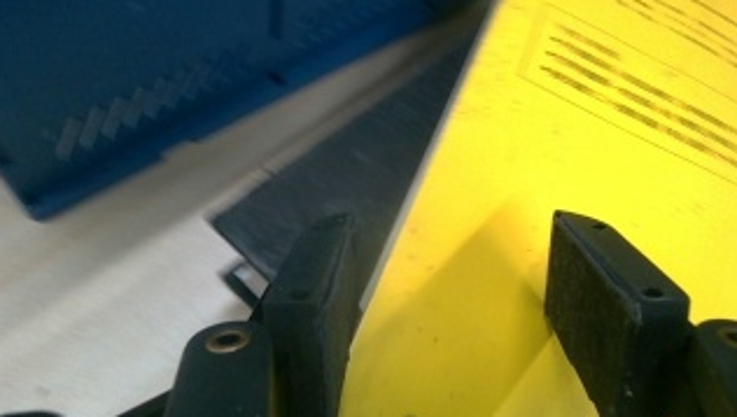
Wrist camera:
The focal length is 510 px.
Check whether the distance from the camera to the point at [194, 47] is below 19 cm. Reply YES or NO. YES
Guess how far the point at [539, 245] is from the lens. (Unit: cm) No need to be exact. approximately 10 cm
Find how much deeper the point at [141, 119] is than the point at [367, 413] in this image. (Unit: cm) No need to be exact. approximately 7 cm
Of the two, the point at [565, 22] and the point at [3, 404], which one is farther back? the point at [565, 22]
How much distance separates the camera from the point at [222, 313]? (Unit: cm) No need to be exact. approximately 15 cm
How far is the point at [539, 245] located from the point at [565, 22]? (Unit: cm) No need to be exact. approximately 9 cm
